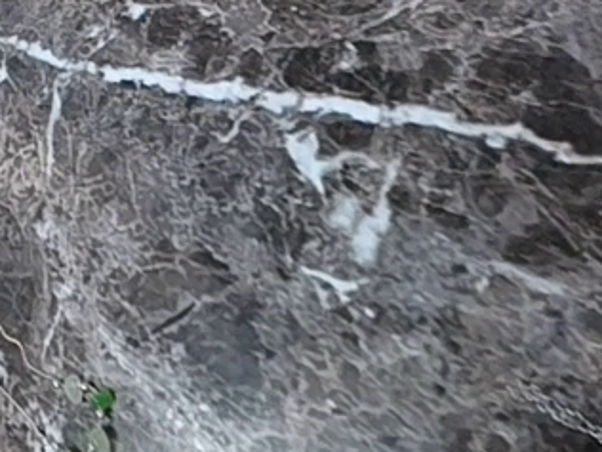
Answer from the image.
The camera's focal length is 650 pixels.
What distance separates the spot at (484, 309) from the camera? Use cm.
15 cm
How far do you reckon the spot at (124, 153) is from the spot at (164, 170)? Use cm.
2 cm
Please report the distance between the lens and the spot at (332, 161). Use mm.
173 mm
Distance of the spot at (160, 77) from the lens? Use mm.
208 mm
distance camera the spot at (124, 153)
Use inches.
8 in
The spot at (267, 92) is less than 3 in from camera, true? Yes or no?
no
